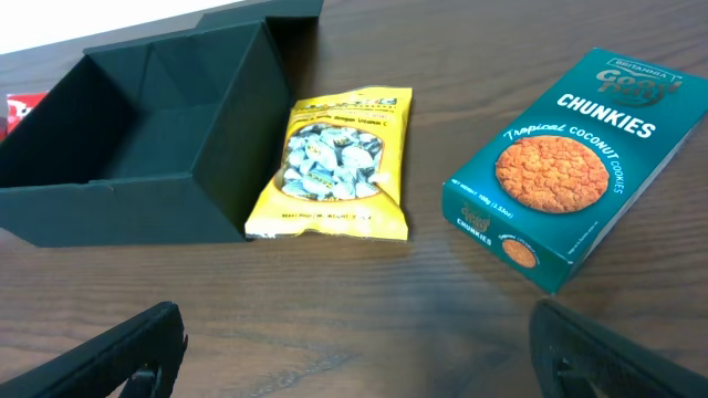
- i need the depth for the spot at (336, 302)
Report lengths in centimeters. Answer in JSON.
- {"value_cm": 22.4}
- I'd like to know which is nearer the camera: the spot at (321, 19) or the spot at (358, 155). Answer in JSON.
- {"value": "spot at (358, 155)"}
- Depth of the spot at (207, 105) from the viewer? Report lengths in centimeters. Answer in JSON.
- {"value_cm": 39.2}
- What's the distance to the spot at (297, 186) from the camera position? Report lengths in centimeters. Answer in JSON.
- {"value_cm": 25.7}
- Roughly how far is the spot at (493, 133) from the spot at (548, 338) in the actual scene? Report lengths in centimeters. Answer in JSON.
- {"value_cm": 22.1}
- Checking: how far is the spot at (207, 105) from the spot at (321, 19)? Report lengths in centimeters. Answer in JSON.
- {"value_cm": 19.2}
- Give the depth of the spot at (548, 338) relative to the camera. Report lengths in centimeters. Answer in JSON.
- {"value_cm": 8.7}
